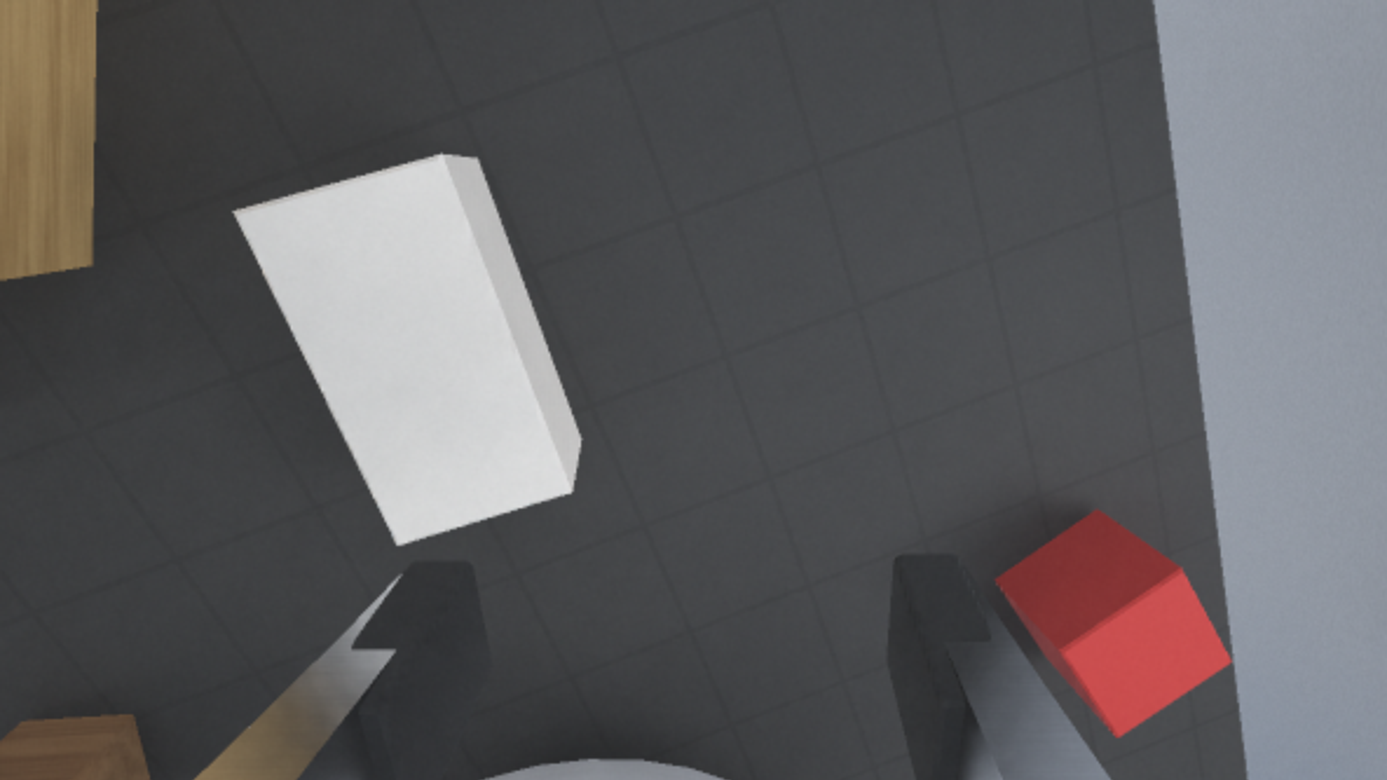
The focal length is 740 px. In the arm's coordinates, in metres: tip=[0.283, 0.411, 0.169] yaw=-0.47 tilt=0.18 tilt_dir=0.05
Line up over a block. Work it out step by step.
Block: pixel (1114, 621)
Going straight down, the gripper lands at: (660, 419)
Gap right in the picture: about 0.106 m
Gap up in the picture: about -0.047 m
Picture right, in the arm's axes = (cos(yaw), sin(yaw)) = (cos(-0.47), sin(-0.47)) = (0.892, -0.453)
Picture up, in the arm's axes = (-sin(yaw), cos(yaw)) = (0.453, 0.892)
Move = gap right * picture right + gap up * picture up = 0.106 * (0.892, -0.453) + (-0.047) * (0.453, 0.892) = (0.073, -0.090) m
New position = tip + move = (0.283, 0.411) + (0.073, -0.090) = (0.356, 0.321) m
Distance to move = sqrt(0.073^2 + (-0.090)^2) = 0.116 m
Already lined up (within 0.02 m)? 0.116 >= 0.02, so no
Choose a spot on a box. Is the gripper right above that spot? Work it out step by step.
Box: pixel (420, 340)
Going straight down, the gripper lands at: (660, 419)
Gap right in the picture: about -0.044 m
Gap up in the picture: about 0.029 m
Picture right, in the arm's axes = (cos(yaw), sin(yaw)) = (cos(-0.47), sin(-0.47)) = (0.892, -0.453)
Picture up, in the arm's axes = (-sin(yaw), cos(yaw)) = (0.453, 0.892)
Move = gap right * picture right + gap up * picture up = -0.044 * (0.892, -0.453) + 0.029 * (0.453, 0.892) = (-0.026, 0.046) m
New position = tip + move = (0.283, 0.411) + (-0.026, 0.046) = (0.257, 0.457) m
Distance to move = sqrt((-0.026)^2 + 0.046^2) = 0.053 m
Lined up (within 0.02 m)? 0.053 >= 0.02, so no
